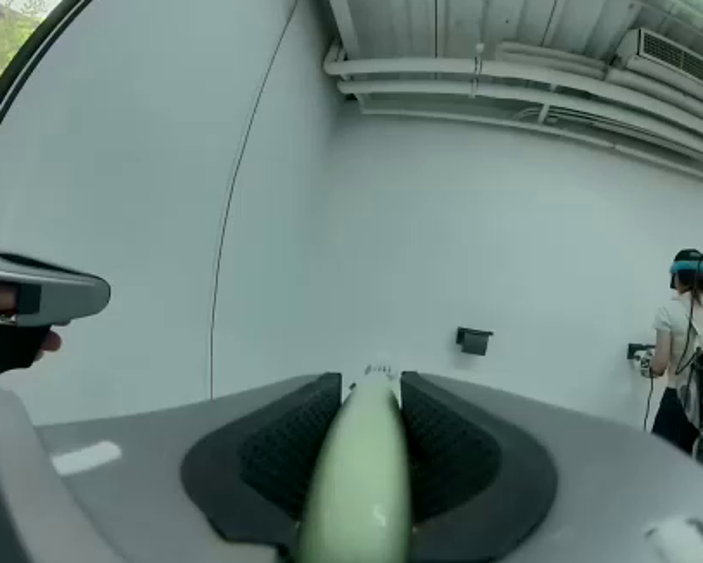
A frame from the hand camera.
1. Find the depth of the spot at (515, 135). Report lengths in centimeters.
143.8cm.
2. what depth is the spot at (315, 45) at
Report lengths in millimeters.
1182mm.
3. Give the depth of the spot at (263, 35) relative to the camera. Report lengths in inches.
31.9in.
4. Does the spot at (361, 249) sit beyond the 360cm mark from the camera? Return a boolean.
False
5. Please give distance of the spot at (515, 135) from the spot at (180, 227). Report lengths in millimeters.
2023mm.
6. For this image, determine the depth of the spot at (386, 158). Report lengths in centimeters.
163.9cm.
